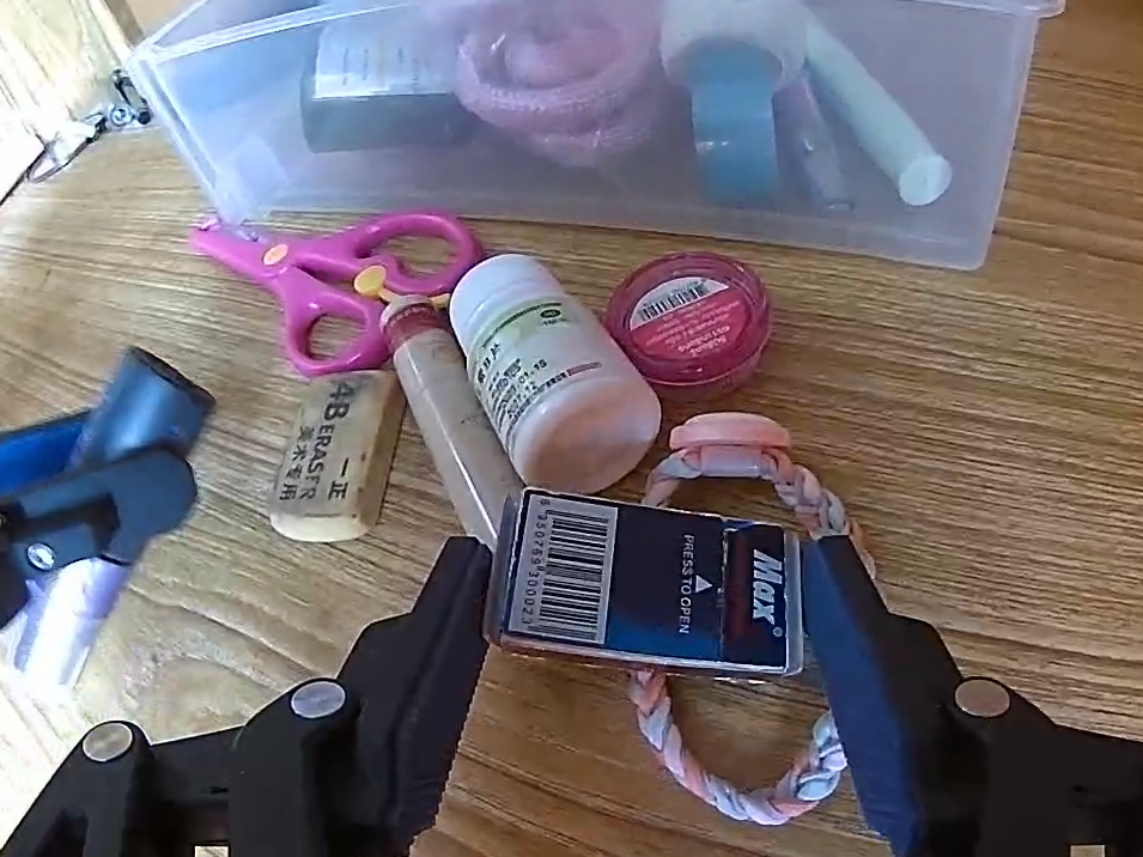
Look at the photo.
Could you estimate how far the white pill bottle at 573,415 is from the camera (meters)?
The camera is 0.128 m from the white pill bottle at 573,415.
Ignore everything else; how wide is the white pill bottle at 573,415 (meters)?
Somewhere near 0.027 m.
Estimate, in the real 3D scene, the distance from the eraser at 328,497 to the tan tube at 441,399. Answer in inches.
They're about 1.3 in apart.
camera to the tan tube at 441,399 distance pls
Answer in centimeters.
The tan tube at 441,399 sits about 15.0 cm away.
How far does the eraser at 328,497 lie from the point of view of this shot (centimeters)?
About 14.4 cm.
